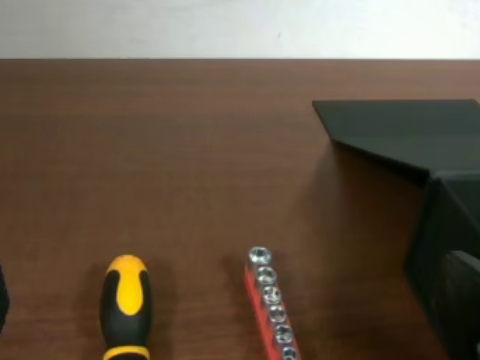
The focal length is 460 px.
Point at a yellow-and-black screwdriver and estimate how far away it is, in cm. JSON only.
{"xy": [125, 317], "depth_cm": 25.2}
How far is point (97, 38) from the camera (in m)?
0.612
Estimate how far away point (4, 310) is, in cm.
9.6
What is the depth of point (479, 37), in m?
0.661
